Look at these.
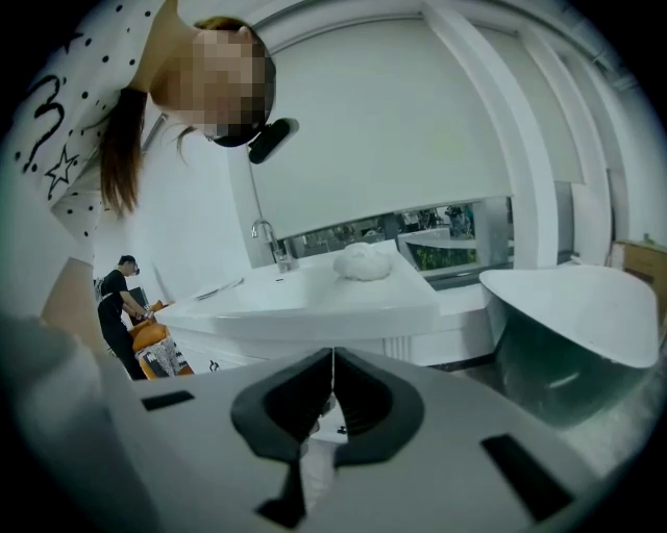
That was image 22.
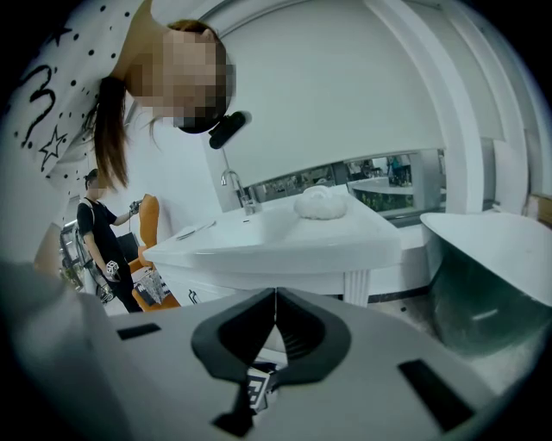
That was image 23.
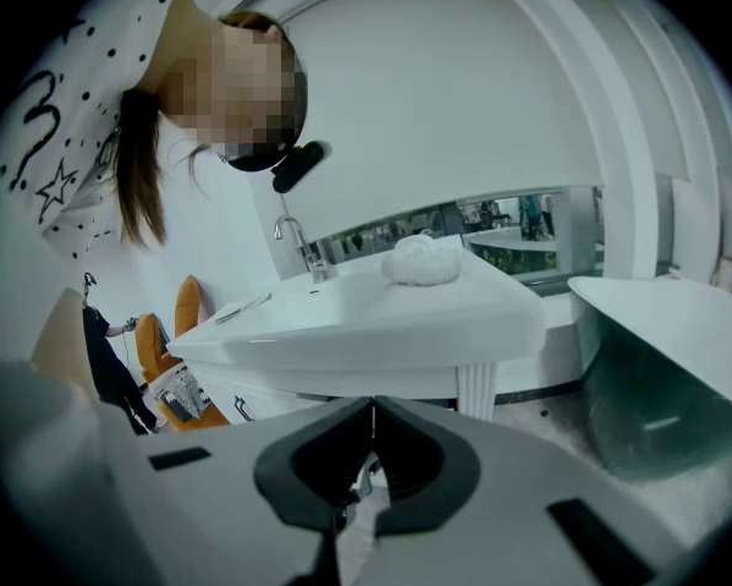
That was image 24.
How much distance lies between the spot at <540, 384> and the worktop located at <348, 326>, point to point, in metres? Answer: 1.010 meters
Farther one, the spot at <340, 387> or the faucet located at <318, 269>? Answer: the faucet located at <318, 269>
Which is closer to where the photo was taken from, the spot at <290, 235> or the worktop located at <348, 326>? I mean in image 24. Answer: the worktop located at <348, 326>
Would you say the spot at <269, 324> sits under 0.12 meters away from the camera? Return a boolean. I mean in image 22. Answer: false
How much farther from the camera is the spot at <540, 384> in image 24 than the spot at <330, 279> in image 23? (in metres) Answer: 0.380 meters
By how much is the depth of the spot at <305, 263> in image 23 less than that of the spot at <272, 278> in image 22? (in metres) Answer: 0.523 meters
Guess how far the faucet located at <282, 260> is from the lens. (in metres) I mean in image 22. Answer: 0.700 meters
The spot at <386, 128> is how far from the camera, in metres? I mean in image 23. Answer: 0.527 meters
